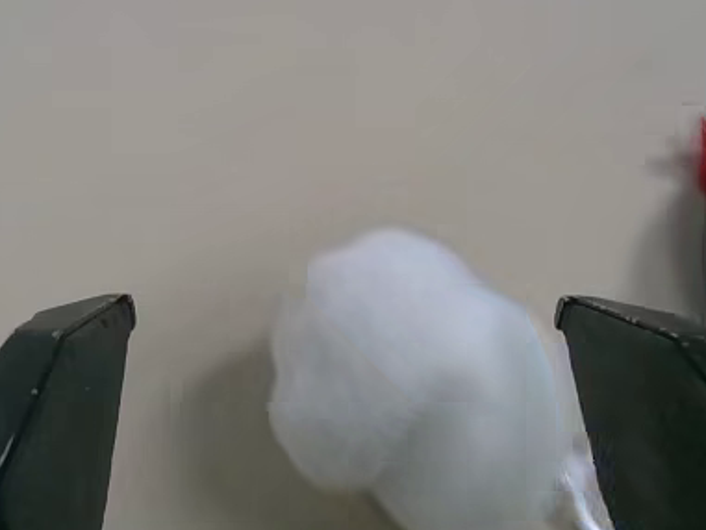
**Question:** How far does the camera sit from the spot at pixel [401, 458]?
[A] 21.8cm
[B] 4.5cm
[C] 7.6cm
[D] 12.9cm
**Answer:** D

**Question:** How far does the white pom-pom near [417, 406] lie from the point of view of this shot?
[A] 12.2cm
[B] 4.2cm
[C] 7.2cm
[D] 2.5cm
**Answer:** A

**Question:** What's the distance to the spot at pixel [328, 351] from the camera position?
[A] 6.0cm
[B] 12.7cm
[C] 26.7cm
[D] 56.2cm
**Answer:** B

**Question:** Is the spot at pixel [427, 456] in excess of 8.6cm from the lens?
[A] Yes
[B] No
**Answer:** A

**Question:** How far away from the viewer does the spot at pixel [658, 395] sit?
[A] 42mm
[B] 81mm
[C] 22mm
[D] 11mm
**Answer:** B

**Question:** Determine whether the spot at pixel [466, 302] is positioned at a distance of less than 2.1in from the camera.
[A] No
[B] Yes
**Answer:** A

